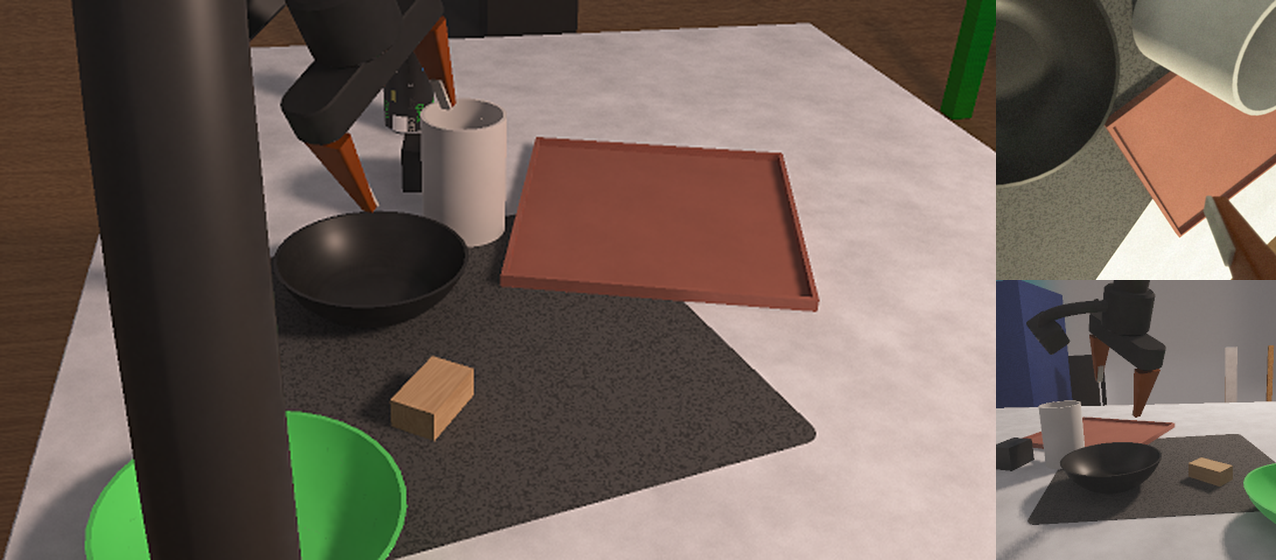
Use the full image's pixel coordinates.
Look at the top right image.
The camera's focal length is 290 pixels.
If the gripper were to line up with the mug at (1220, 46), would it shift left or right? Right
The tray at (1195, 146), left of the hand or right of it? Right
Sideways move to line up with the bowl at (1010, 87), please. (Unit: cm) 6.3 cm to the left
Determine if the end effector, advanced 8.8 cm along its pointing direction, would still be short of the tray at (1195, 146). Yes
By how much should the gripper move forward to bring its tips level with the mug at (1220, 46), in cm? About 6.3 cm
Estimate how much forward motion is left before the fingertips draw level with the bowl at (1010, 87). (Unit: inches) About 4.1 in
